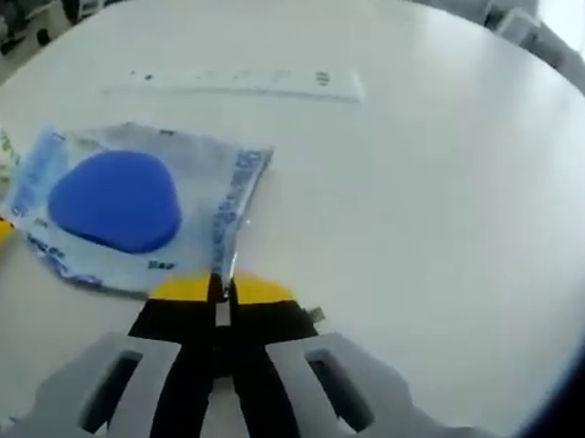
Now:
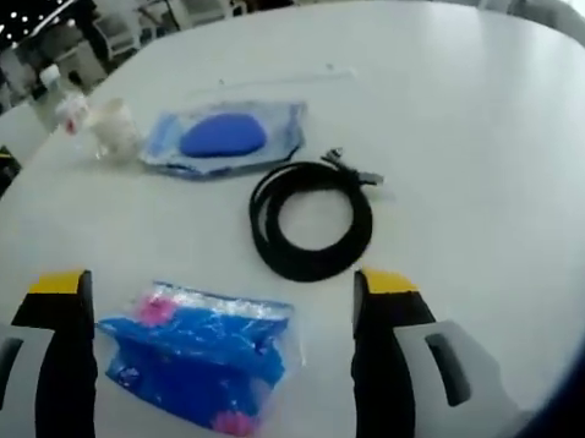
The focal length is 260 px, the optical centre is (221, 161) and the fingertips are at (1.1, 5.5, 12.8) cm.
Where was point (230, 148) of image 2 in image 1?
[117, 234]
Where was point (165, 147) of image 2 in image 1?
[37, 197]
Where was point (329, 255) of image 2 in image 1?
out of view
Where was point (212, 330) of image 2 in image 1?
out of view
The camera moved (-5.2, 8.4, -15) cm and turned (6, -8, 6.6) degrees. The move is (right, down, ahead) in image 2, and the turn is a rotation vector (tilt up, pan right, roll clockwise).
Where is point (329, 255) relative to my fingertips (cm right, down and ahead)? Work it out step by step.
In image 1: out of view, so can't triangulate
Depth by eye ≈ 17.3 cm
Right of the camera ≈ 8.1 cm
Down from the camera ≈ 7.0 cm
From the fingertips = (right, down, depth) - fingertips = (8.1, 7.0, 17.3) - (1.1, 5.5, 12.8) = (7.0, 1.5, 4.5) cm
Between the fingers? no
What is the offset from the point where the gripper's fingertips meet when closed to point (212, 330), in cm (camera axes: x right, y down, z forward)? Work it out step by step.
In image 1: out of view, so can't triangulate
Depth by eye ≈ 15.5 cm
Right of the camera ≈ -0.6 cm
Down from the camera ≈ 12.0 cm
From the fingertips = (right, down, depth) - fingertips = (-0.6, 12.0, 15.5) - (1.1, 5.5, 12.8) = (-1.7, 6.5, 2.7) cm
Between the fingers? no
